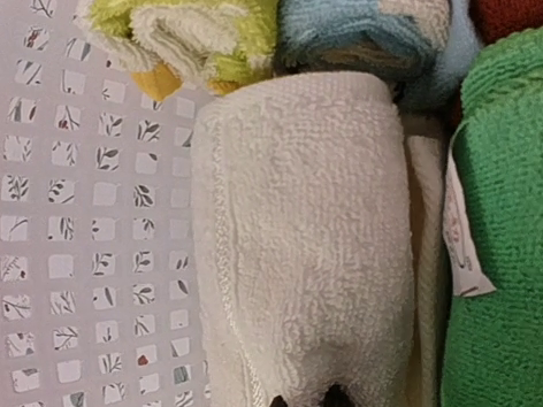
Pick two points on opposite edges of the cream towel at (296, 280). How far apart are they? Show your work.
Physical size ~ 5.1 cm
Edge pixels: (199, 286), (413, 275)
Size in pixels = sqrt((413 - 199)**2 + (286 - 275)**2) = 214 px
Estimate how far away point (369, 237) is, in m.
0.083
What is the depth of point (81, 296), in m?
0.097
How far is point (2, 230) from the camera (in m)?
0.079
